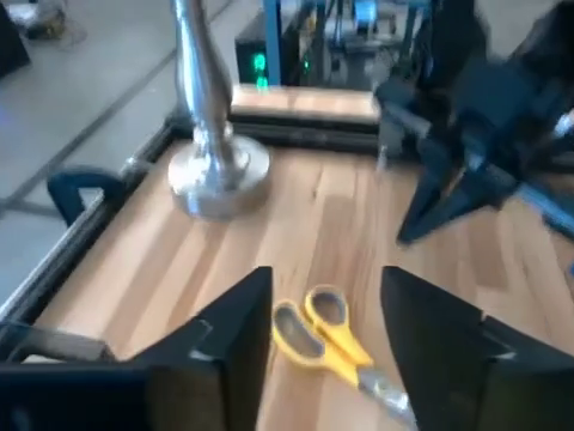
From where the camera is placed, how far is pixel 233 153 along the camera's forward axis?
1.561ft

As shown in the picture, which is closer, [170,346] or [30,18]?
[170,346]

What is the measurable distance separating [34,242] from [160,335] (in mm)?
1619

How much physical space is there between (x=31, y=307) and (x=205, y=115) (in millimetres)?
252

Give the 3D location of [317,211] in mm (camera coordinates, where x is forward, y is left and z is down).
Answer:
(463, -37, -5)

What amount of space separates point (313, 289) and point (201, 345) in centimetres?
32.2

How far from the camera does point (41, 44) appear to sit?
334.9 cm

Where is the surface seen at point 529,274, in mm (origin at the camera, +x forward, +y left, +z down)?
(379, -244, 60)

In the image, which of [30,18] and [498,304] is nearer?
[498,304]

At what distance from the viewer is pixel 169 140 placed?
22.64 inches

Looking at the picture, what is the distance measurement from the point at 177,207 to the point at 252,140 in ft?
0.516

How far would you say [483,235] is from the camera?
1.384 feet

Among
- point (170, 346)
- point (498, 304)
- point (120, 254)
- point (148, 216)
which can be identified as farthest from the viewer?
point (148, 216)

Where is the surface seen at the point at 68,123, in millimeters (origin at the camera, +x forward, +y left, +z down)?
(2387, 1326, -556)

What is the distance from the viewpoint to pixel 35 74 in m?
2.920

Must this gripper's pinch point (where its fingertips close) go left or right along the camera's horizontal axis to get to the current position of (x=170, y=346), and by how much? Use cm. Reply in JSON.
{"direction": "left", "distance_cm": 3.2}

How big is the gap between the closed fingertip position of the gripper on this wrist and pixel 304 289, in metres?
0.279

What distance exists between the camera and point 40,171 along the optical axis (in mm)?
2043

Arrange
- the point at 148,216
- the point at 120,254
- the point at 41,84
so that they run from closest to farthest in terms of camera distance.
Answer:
the point at 120,254 < the point at 148,216 < the point at 41,84

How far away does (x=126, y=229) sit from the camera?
1.500 feet

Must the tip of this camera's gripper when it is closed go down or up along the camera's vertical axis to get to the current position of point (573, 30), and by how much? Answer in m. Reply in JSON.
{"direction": "up", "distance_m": 0.138}

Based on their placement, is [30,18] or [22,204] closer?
[22,204]

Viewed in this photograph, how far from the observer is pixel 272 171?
523 mm

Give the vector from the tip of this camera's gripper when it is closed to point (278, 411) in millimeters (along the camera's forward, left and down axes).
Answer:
(191, 20, 133)

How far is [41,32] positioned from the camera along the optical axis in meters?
3.420

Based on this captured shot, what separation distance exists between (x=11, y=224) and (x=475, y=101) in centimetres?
202.0

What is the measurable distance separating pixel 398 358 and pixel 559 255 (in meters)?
0.398
